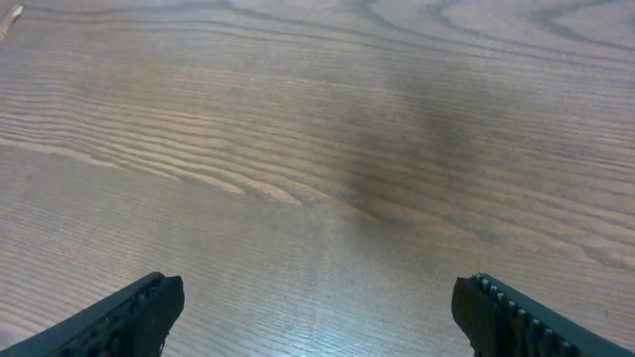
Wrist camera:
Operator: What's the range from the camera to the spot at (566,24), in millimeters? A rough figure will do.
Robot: 331 millimeters
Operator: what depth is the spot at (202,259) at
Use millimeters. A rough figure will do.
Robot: 311 millimeters
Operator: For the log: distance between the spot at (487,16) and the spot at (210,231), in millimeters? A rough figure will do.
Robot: 373 millimeters
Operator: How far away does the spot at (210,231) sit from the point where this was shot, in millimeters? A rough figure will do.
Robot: 319 millimeters
